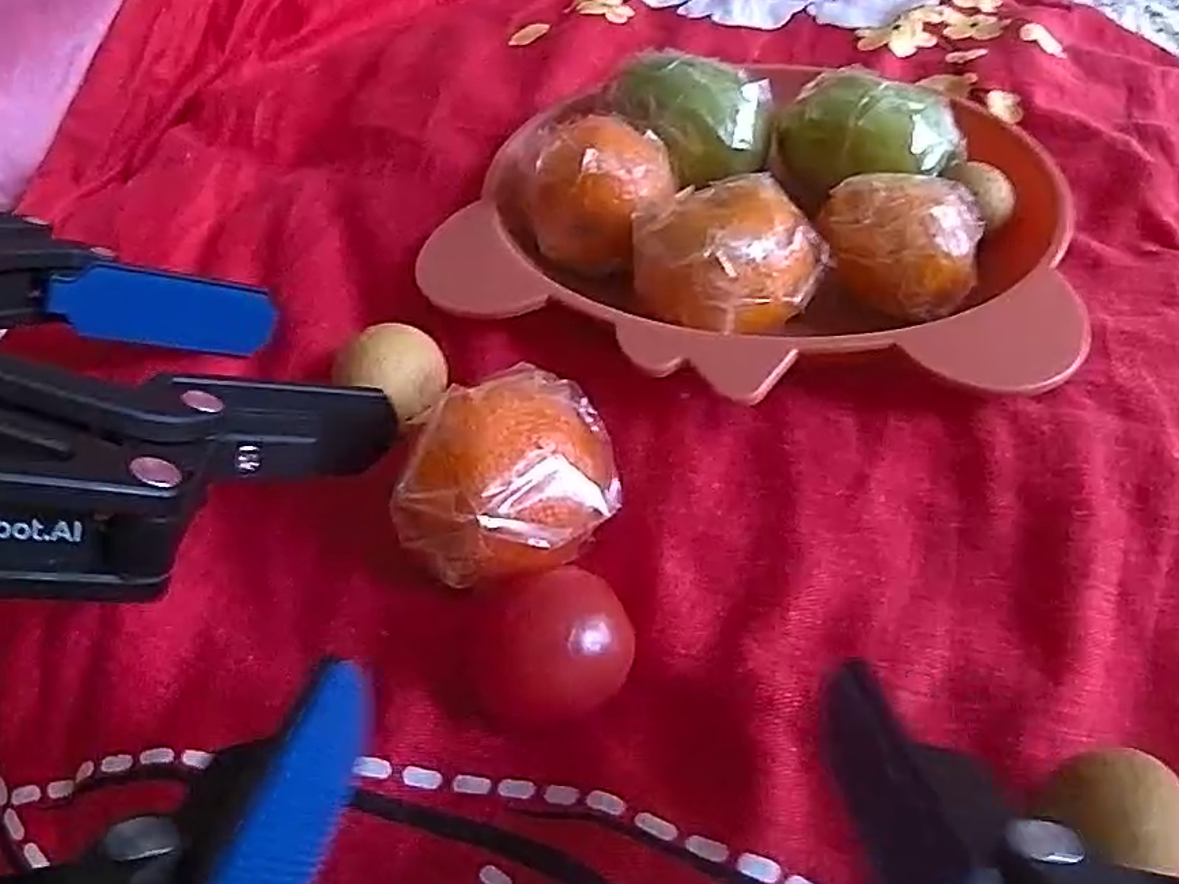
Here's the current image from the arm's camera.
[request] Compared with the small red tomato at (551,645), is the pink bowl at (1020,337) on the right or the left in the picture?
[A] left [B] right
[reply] B
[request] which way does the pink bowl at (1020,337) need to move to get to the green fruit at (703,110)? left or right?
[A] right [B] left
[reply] B
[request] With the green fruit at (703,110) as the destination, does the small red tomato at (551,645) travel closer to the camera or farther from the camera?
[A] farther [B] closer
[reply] A
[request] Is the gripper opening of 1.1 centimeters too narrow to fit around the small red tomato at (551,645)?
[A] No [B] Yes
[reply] B
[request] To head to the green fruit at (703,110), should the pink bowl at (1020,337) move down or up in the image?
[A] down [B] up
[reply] B
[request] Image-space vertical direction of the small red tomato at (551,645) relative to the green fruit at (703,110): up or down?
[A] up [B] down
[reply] B
